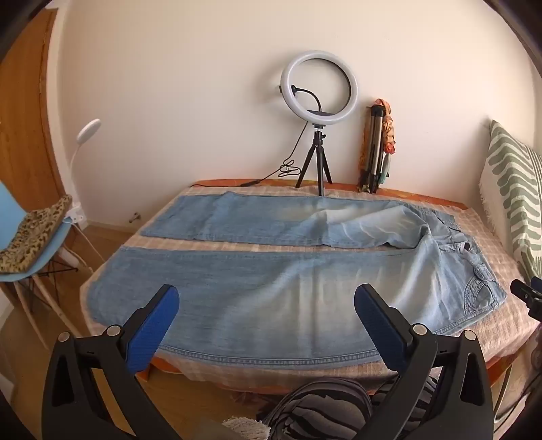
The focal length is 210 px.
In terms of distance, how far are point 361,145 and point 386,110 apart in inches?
6.42

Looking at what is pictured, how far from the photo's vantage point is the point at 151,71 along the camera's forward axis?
1.989 feet

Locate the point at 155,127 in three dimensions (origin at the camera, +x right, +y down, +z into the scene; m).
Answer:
(-0.492, -0.429, 0.756)

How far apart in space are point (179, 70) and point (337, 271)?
872 mm

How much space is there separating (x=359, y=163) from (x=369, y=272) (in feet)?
1.52

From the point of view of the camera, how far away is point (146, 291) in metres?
0.34

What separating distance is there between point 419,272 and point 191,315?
0.42 m

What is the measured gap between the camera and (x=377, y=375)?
20.2cm

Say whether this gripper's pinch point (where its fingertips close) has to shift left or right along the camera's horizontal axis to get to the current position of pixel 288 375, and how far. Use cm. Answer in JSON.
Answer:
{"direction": "right", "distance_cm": 2.8}

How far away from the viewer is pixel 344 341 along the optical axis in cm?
24.7

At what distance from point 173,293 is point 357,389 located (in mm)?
242

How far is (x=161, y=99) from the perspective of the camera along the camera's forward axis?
26.71 inches

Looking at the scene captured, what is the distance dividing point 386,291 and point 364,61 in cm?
68.7

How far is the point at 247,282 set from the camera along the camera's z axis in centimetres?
35.4

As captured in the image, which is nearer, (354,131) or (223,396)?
(223,396)

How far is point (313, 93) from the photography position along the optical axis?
0.57 m

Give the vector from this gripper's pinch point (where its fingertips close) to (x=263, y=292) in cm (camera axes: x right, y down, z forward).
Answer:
(-0.5, 7.6, 20.0)

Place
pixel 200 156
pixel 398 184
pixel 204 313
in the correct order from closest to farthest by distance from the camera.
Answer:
pixel 204 313 < pixel 398 184 < pixel 200 156

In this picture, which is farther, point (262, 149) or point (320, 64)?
point (262, 149)

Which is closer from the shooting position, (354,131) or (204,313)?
(204,313)

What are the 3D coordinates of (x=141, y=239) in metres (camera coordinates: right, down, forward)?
(-0.344, 0.040, 0.499)

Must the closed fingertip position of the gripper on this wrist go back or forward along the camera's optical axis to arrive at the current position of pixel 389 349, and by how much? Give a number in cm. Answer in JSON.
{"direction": "back", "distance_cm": 6.8}

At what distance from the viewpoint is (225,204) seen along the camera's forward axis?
60.0 cm

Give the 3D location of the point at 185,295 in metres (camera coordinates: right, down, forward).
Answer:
(-0.142, 0.124, 0.332)

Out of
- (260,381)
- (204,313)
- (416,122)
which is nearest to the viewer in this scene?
(260,381)

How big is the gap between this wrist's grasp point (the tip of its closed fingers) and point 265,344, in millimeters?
182

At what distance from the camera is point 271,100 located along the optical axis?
627mm
